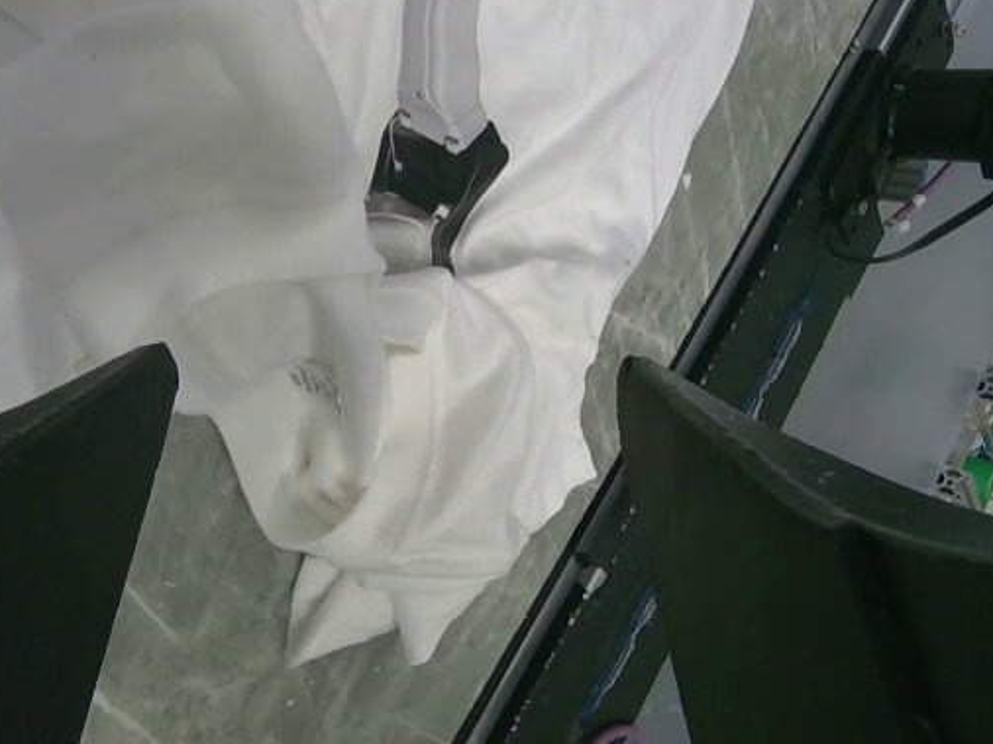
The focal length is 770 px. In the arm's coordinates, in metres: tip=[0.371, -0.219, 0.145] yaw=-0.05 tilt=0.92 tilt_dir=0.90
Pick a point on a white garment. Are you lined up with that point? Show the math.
White garment: pixel (75, 144)
Spot straight below the gripper: (219, 296)
Error right in the image ≈ -0.037 m
Error up in the image ≈ 0.042 m
Image right, in the arm's axes = (cos(yaw), sin(yaw)) = (cos(-0.05), sin(-0.05)) = (0.999, -0.050)
Image up, in the arm's axes = (-sin(yaw), cos(yaw)) = (0.050, 0.999)
Move = error right · image right + error up · image up = -0.037 · (0.999, -0.050) + 0.042 · (0.050, 0.999) = (-0.035, 0.044) m
Goal = tip + move = (0.371, -0.219) + (-0.035, 0.044) = (0.336, -0.175) m
Distance to move = √((-0.035)² + 0.044²) = 0.056 m
Lined up (within 0.02 m)? 0.056 ≥ 0.02, so no
